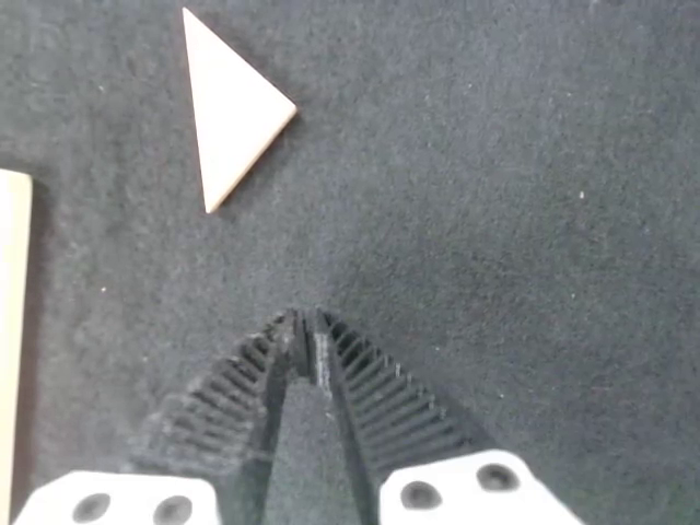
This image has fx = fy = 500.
Question: I'm trying to tell which is farther from the camera, the pale wooden triangle near (231, 109) or the spot at (649, 426). Answer in a sentence.
Answer: Of the pair the pale wooden triangle near (231, 109) and the spot at (649, 426), the one farther out is the spot at (649, 426).

Question: Please tell me the depth of the spot at (268, 79) as seen from the camera. Answer in centimeters. Answer in a sentence.
Answer: From the viewpoint of this photo, the spot at (268, 79) is 12.8cm away.

Question: For this image, determine the depth of the spot at (382, 389). Answer in centimeters. Answer in a sentence.
Answer: The spot at (382, 389) is at a depth of 9.9cm.

Question: Hey, which is nearer the camera, the spot at (164, 20) or the spot at (669, 436)? Answer in a sentence.
Answer: Measured from the camera, the closer of the spot at (164, 20) and the spot at (669, 436) is the spot at (164, 20).

